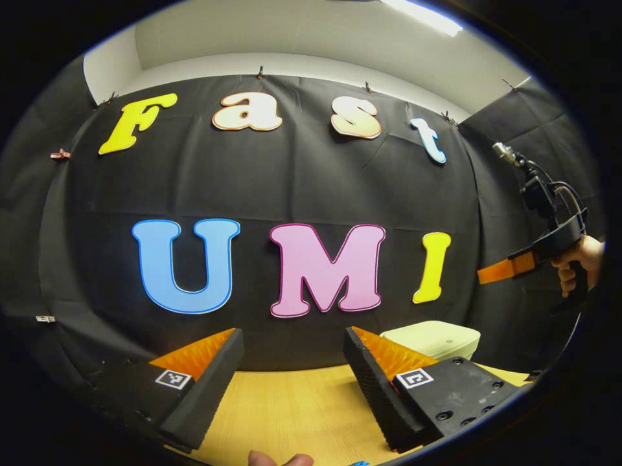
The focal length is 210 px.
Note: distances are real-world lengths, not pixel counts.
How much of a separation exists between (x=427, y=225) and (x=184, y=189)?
830mm

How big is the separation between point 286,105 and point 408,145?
19.48 inches

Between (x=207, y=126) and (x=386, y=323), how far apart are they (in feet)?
3.175

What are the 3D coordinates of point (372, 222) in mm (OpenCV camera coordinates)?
(195, -39, 640)

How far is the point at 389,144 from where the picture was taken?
680 mm

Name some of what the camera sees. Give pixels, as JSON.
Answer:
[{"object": "garbage bin", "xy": [432, 338]}, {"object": "wooden desktop", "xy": [289, 408]}]

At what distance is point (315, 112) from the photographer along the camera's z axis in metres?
0.624

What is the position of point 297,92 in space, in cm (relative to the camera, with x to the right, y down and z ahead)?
(-3.2, -60.9, 61.8)

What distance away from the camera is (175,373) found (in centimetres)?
5.5

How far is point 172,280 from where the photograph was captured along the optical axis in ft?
1.507

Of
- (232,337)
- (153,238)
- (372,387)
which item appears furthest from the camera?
(153,238)

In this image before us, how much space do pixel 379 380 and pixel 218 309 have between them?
1.827 feet

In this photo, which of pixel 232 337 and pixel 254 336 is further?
pixel 254 336

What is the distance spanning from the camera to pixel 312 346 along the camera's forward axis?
1.898 feet

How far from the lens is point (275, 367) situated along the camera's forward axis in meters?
0.553

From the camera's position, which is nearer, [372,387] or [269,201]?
[372,387]

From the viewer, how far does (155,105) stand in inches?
18.77

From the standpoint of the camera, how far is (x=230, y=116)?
1.811 ft
